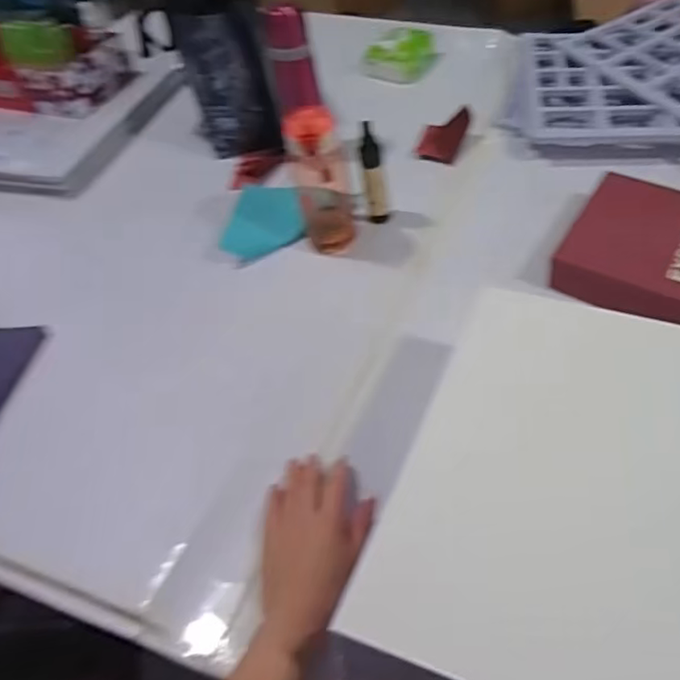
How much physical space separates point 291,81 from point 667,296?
617 millimetres

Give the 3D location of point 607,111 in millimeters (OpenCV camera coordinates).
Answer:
(454, -391, 935)

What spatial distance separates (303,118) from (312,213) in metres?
0.17

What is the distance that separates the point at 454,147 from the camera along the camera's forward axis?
39.00 inches

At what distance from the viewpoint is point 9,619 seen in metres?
1.21

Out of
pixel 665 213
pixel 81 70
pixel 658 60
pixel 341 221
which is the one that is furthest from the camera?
pixel 81 70

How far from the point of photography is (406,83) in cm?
117.9

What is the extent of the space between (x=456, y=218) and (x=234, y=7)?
467 millimetres

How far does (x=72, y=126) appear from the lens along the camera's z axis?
112.9 centimetres

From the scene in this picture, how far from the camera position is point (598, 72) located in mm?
988

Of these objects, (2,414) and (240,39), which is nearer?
(2,414)

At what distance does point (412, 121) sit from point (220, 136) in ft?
1.29

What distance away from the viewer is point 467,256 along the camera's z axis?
2.802 ft

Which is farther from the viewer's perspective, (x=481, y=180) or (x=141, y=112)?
(x=141, y=112)

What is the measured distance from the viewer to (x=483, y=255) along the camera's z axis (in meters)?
0.85

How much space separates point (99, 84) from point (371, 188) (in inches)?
25.20

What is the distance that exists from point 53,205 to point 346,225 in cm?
50.5

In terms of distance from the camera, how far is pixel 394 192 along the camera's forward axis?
4.009 feet

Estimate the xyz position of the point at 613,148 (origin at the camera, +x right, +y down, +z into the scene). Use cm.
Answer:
(45.2, -31.8, 91.3)

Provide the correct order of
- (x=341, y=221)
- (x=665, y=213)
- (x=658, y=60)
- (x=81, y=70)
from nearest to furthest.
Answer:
(x=665, y=213), (x=341, y=221), (x=658, y=60), (x=81, y=70)

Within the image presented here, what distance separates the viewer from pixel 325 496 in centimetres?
59.1

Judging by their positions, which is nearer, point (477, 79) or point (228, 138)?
point (228, 138)

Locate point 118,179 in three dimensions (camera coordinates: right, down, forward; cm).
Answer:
(-37.5, -28.8, 109.2)
